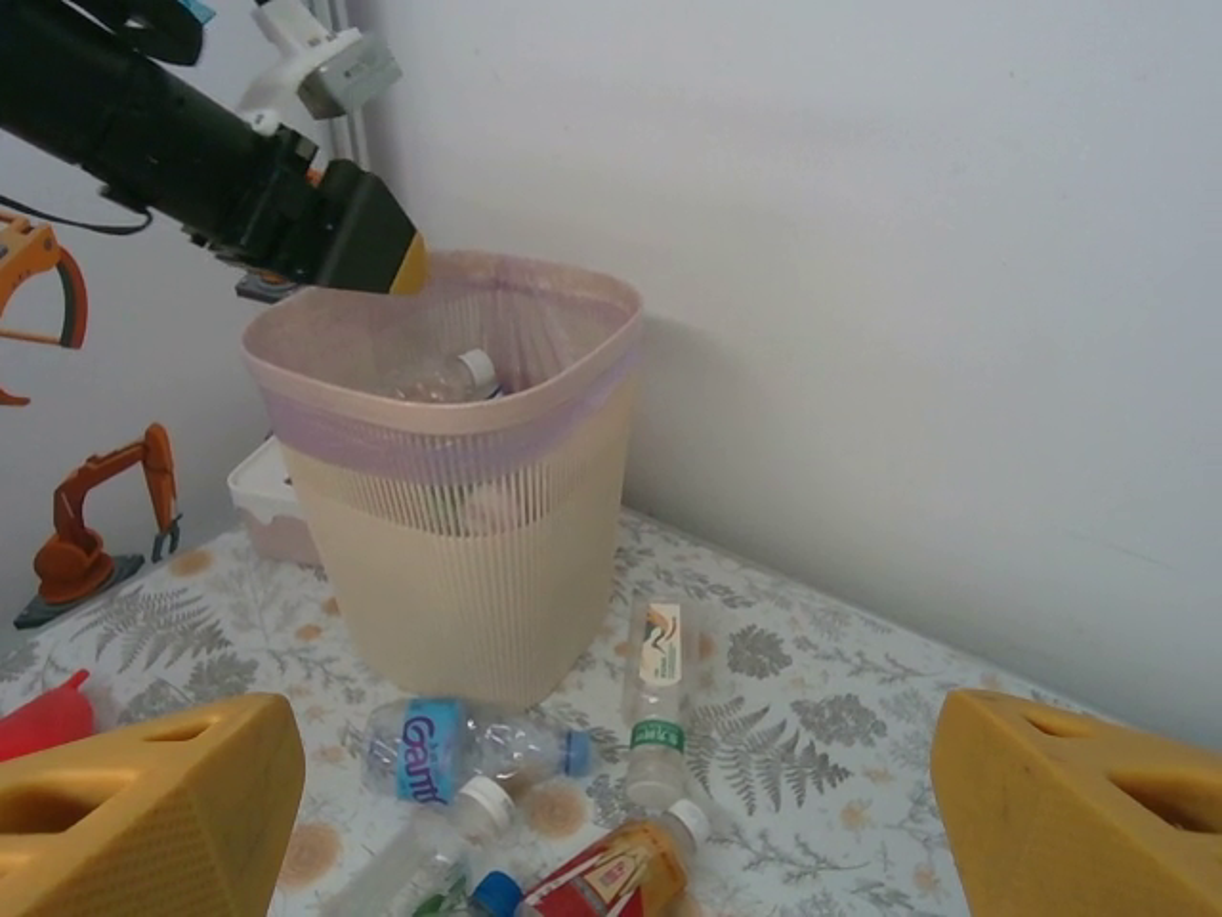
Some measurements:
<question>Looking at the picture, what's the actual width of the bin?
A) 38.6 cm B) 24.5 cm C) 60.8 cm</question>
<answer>B</answer>
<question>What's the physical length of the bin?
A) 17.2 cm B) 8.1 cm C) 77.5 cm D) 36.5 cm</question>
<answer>D</answer>
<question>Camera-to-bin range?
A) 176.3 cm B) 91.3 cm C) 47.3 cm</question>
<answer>C</answer>
